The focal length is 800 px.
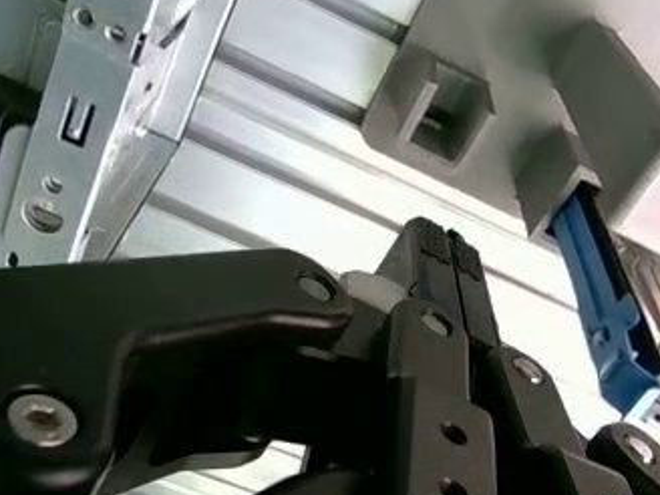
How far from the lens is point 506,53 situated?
33.6cm

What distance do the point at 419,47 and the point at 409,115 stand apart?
1.61 inches

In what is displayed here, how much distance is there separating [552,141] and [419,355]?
261 millimetres

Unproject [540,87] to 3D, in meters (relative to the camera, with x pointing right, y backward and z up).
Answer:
(0.090, -0.341, 0.068)

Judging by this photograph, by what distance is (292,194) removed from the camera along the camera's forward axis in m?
0.38

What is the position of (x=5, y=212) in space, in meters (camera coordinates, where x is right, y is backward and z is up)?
(-0.078, -0.199, 0.008)

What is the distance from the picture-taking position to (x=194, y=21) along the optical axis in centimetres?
33.2

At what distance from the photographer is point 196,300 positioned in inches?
3.91

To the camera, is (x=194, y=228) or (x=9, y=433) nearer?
(x=9, y=433)

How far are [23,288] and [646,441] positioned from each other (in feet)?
0.30

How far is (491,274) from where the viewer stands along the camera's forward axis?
393mm

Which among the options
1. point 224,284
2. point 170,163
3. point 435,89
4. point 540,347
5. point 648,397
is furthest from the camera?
point 540,347

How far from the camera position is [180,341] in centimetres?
9.3

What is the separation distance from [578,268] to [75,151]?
18.3 cm

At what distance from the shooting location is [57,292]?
0.09 meters

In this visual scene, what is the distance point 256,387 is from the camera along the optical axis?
0.351 ft

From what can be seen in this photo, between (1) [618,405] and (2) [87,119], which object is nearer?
(2) [87,119]

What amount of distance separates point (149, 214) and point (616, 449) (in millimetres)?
310

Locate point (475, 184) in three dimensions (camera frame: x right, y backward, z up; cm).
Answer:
(6.7, -36.6, 2.9)

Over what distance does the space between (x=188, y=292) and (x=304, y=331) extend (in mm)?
17

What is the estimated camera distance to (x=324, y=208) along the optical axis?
383 millimetres

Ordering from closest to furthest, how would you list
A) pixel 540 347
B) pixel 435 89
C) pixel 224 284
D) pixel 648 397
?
1. pixel 224 284
2. pixel 648 397
3. pixel 435 89
4. pixel 540 347

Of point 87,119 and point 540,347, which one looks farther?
point 540,347
